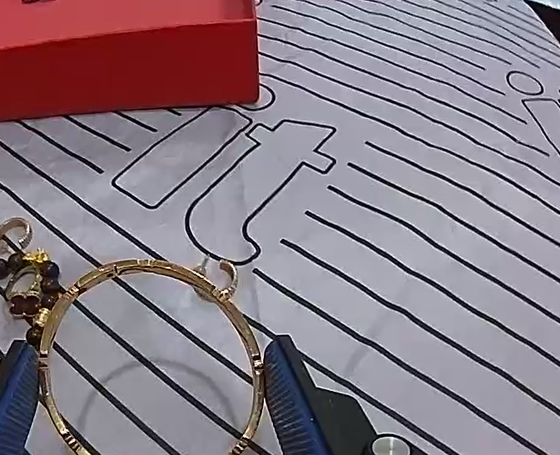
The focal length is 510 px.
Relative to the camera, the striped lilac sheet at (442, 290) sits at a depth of 0.201 metres.
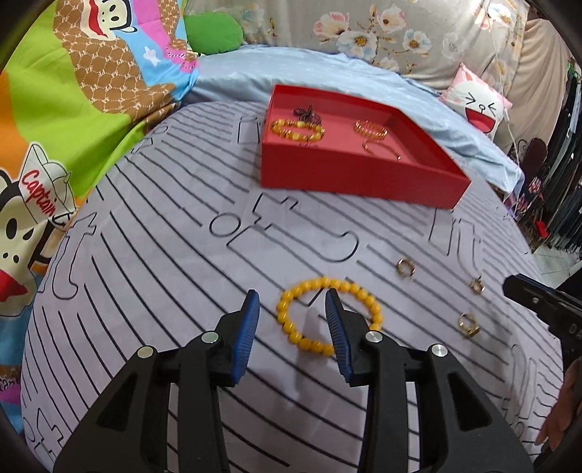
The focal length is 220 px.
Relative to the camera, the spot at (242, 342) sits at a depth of 0.080 metres.
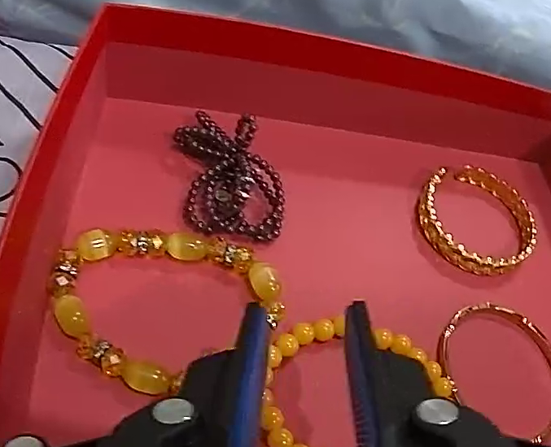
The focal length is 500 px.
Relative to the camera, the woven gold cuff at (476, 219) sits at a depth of 0.216 metres.
